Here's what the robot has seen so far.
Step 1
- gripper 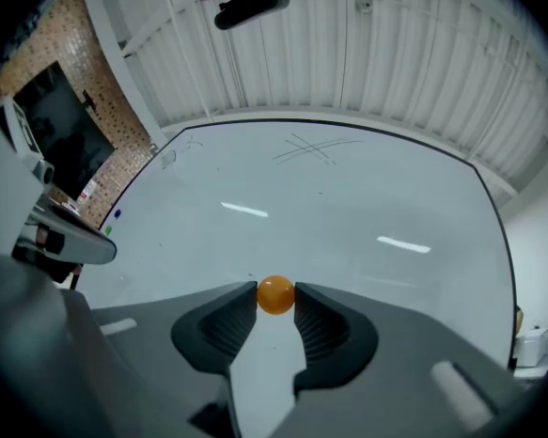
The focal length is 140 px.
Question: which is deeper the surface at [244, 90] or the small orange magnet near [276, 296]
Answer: The surface at [244, 90]

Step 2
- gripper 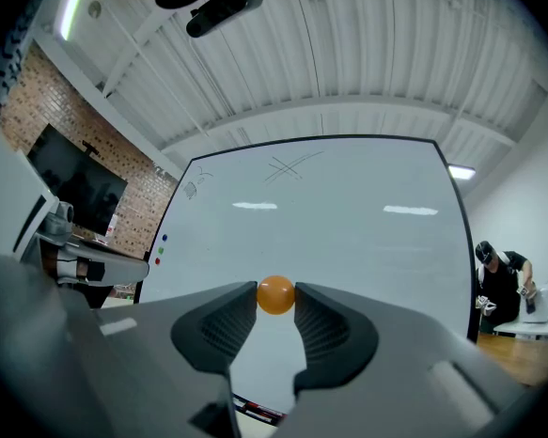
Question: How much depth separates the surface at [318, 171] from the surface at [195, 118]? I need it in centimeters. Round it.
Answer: 131 centimetres

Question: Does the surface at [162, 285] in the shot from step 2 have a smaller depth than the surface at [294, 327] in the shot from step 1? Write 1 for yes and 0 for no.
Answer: 0

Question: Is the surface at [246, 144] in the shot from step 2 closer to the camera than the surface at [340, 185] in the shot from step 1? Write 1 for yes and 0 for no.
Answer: 0

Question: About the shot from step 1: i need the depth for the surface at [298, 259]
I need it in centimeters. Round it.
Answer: 18 centimetres

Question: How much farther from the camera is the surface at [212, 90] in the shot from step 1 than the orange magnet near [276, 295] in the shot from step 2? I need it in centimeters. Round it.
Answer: 131 centimetres

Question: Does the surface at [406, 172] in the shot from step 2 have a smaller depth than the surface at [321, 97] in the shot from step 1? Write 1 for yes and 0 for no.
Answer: 1

